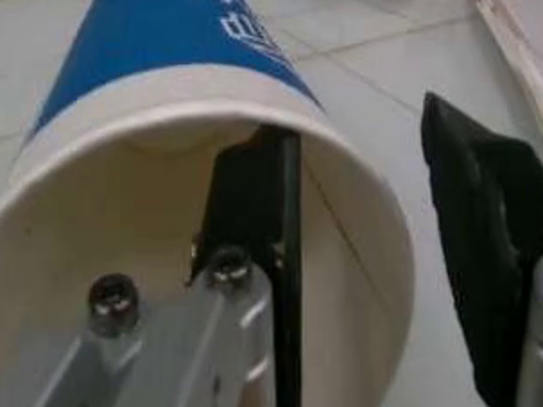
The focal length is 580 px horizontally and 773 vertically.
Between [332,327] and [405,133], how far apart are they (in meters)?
0.083

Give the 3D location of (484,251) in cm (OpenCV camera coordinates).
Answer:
(3.9, 0.6, 10.3)

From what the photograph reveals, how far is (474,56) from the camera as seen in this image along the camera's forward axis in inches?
9.58

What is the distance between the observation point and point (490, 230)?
10.2cm

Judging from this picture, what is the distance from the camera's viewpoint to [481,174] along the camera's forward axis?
10.9cm

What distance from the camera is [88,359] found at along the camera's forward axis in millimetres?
86

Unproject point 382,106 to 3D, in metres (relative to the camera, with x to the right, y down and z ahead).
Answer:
(0.045, -0.029, 0.229)

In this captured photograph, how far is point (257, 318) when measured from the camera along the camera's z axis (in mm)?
91

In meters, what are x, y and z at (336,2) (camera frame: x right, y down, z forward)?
(0.032, -0.074, 0.277)

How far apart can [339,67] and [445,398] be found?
0.125 meters

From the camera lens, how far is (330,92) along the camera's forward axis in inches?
9.32

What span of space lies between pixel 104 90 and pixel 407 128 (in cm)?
13.2

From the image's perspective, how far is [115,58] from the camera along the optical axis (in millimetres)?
135

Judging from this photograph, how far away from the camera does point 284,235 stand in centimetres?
10.1

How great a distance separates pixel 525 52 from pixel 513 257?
5.90 inches

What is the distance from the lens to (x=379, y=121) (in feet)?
0.735

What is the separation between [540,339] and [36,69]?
238 mm

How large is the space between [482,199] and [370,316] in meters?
0.052
